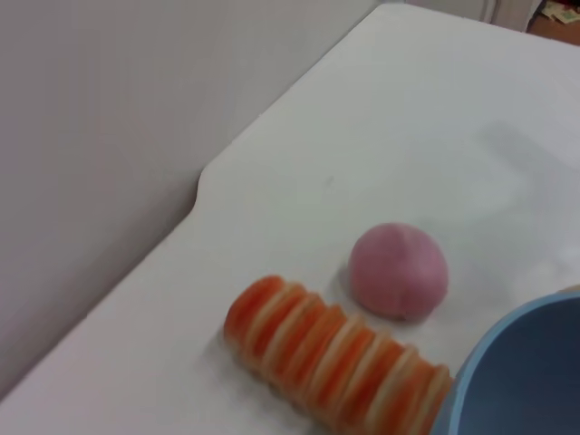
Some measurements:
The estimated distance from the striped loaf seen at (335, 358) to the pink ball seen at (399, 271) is 7.2 cm.
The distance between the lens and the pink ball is 33.9 cm.
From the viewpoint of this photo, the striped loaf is 30.0 cm away.
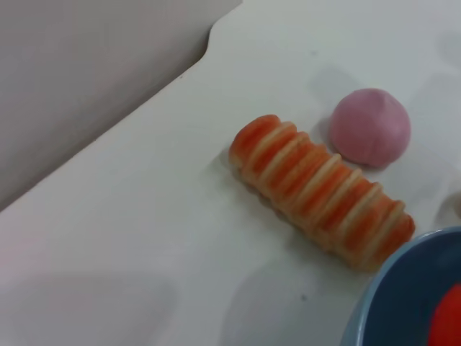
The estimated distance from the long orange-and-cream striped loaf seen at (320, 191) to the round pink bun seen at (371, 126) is 7.5 cm.
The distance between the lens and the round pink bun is 33.7 cm.
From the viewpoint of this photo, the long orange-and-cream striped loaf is 30.2 cm away.
